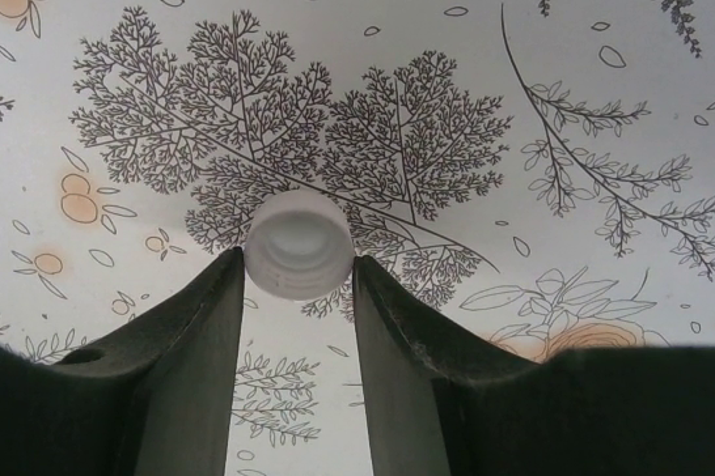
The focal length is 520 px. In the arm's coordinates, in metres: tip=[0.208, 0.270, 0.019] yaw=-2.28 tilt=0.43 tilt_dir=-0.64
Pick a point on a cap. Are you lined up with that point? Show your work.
Cap: pixel (299, 245)
Where the gripper would land: (297, 262)
Error right in the picture ≈ 0.000 m
Error up in the picture ≈ 0.011 m
Picture right, in the arm's axes = (cos(yaw), sin(yaw)) = (cos(-2.28), sin(-2.28)) = (-0.651, -0.759)
Picture up, in the arm's axes = (-sin(yaw), cos(yaw)) = (0.759, -0.651)
Move = error right × picture right + error up × picture up = 0.000 × (-0.651, -0.759) + 0.011 × (0.759, -0.651) = (0.008, -0.007) m
New position = tip + move = (0.208, 0.270) + (0.008, -0.007) = (0.216, 0.263) m
Distance to move = √(0.008² + (-0.007)²) = 0.011 m
Lined up (within 0.02 m)? 0.011 < 0.02, so yes
